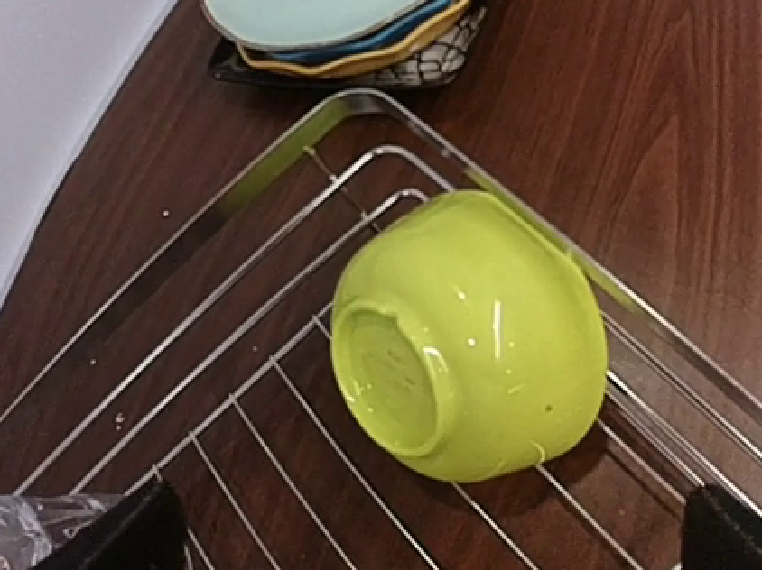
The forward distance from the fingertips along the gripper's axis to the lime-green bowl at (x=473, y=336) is 3.4 inches.
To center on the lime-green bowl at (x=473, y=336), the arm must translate right.
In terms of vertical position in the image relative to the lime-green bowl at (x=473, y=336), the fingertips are further down.
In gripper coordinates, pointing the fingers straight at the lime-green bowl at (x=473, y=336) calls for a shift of 0.5 inches to the right and 0.8 inches down.
